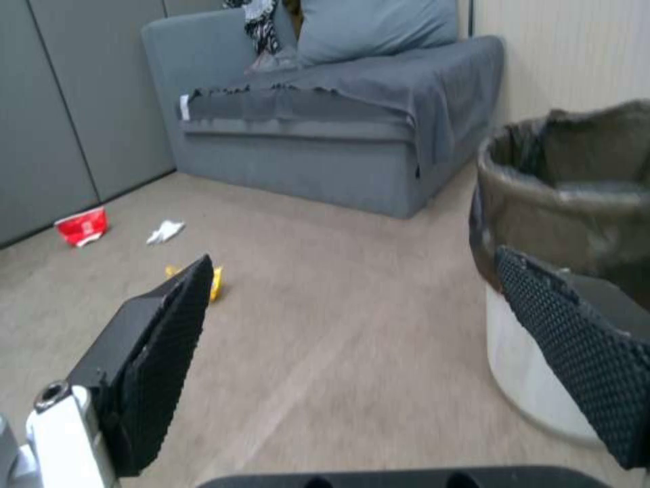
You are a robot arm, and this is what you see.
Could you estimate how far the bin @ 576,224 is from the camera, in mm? 318 millimetres
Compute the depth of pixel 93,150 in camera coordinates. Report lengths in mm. 1504 millimetres
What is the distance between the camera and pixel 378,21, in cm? 132.3 centimetres
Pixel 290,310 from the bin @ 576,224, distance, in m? 0.502 metres
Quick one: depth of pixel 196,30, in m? 1.648 metres
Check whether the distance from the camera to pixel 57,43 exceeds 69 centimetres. Yes
